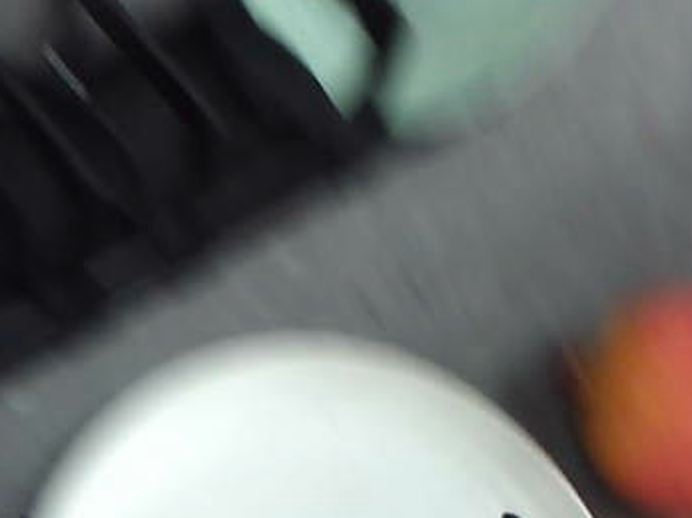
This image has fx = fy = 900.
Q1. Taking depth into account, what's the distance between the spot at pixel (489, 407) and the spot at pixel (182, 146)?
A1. Close to 16.0 centimeters.

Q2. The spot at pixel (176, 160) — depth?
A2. Around 36.6 centimeters.

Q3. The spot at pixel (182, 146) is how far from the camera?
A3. Somewhere near 36.9 centimeters.

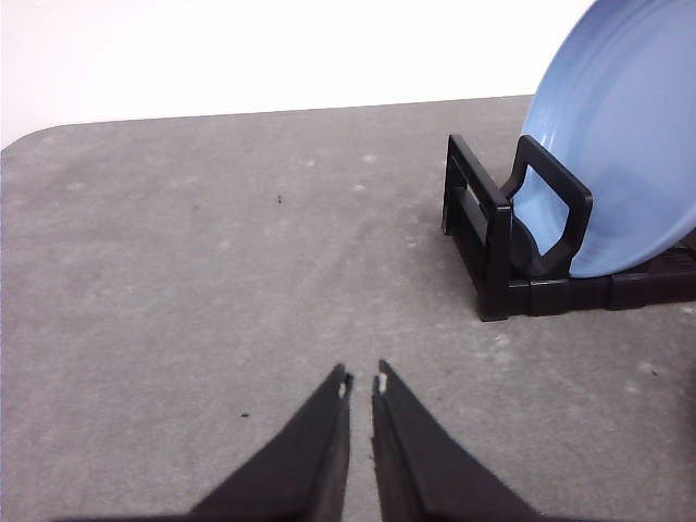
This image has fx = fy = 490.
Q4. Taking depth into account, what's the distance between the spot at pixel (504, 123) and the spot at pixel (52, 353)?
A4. Close to 54.2 centimeters.

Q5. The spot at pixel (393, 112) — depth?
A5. Around 68.5 centimeters.

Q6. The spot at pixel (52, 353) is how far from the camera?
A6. Somewhere near 30.2 centimeters.

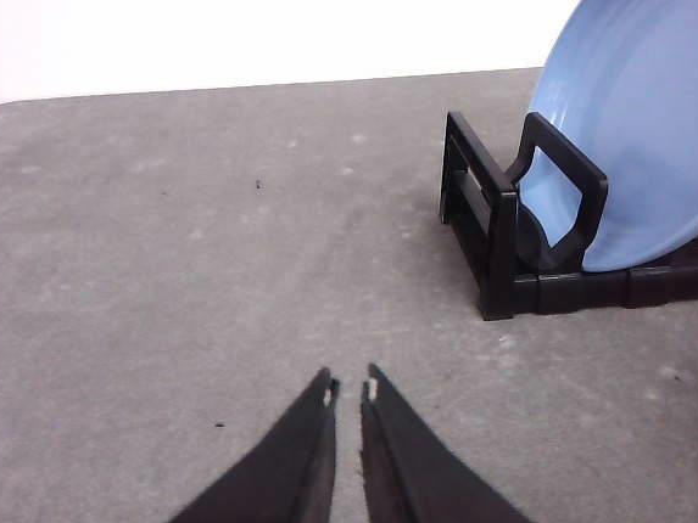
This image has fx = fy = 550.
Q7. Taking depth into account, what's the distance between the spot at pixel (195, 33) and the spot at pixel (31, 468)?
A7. Close to 57.4 centimeters.

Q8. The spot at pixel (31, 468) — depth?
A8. Around 24.4 centimeters.

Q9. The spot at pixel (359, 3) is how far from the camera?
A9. Somewhere near 67.1 centimeters.

